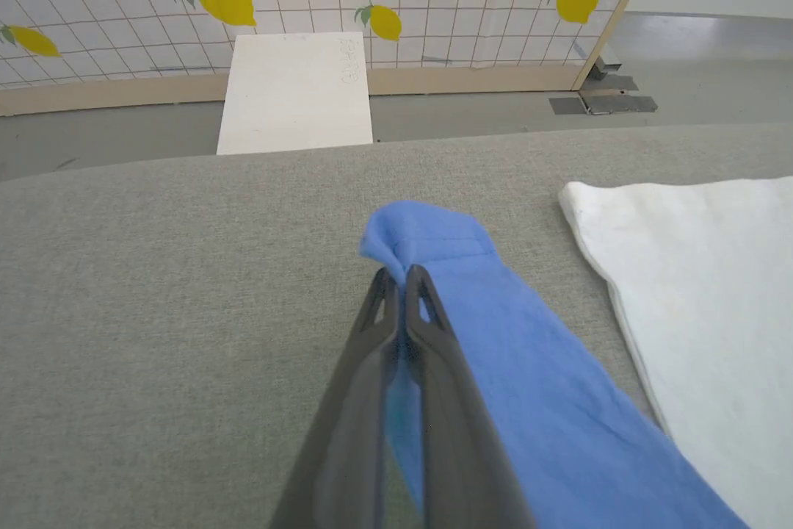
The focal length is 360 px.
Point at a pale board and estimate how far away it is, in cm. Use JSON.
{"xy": [295, 92], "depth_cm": 56.4}
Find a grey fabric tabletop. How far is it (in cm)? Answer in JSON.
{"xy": [106, 308], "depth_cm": 17.7}
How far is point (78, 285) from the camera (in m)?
0.184
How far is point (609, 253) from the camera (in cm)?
19.2
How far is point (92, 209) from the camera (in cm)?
20.9
